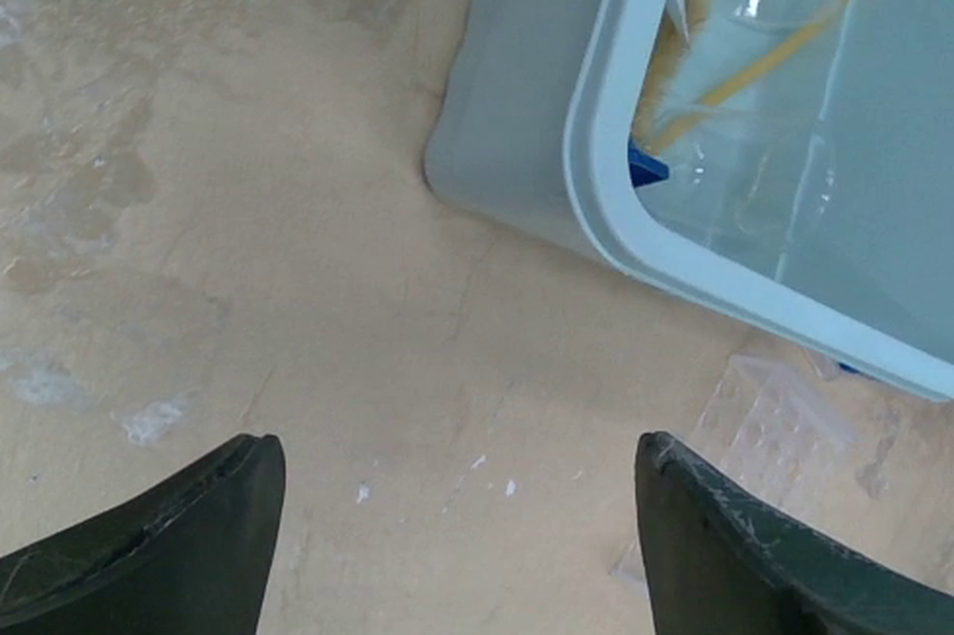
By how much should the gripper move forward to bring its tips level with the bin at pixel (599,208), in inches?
Roughly 3.0 inches.
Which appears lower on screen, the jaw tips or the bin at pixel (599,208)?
The jaw tips.
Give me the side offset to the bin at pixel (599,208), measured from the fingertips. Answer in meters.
Right: 0.032 meters.
